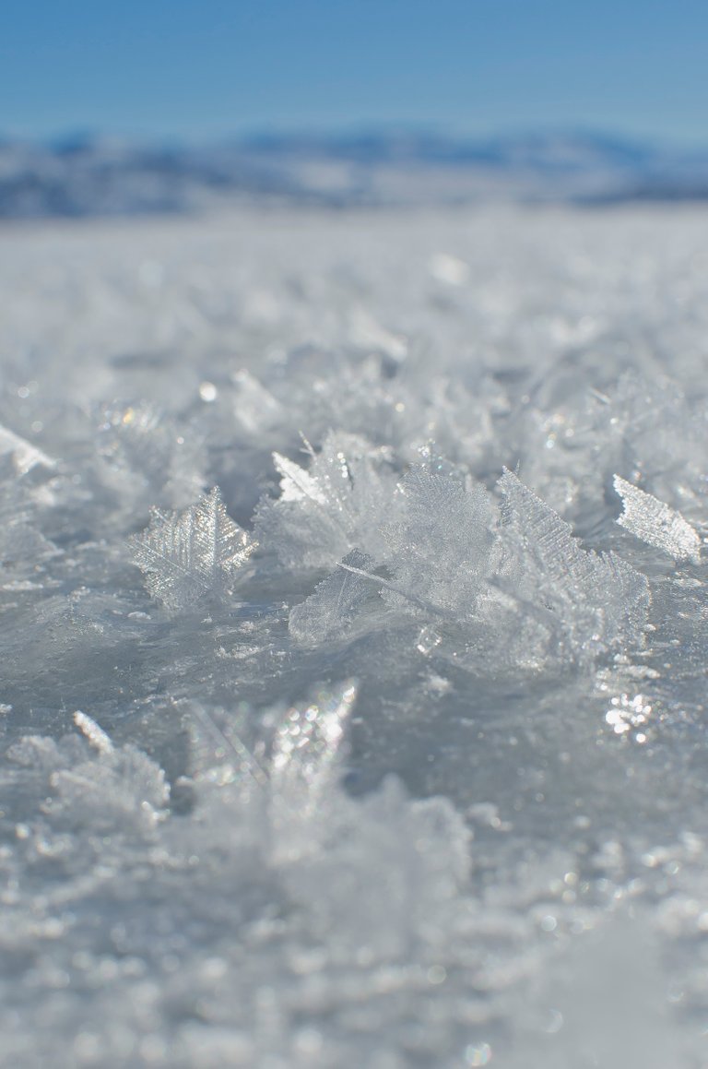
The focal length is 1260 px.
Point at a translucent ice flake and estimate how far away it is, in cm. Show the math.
Pixel: (566, 578)
Edge pixels: (500, 480), (621, 643)
Size in pixels = √((621 - 500)² + (643 - 480)²) = 203 px
Actual size ≈ 2.3 cm
Depth = focal length × actual size / size in pixels = 1260 × 2.3 / 203 = 14.3 cm
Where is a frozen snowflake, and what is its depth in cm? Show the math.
Pixel: (193, 552)
Edge pixels: (147, 576), (241, 528)
Size in pixels = √((241 - 147)² + (576 - 528)²) = 106 px
Actual size ≈ 1.3 cm
Depth = focal length × actual size / size in pixels = 1260 × 1.3 / 106 = 15.5 cm
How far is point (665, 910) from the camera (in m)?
0.11
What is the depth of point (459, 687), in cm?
13.8
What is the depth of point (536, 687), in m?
0.14
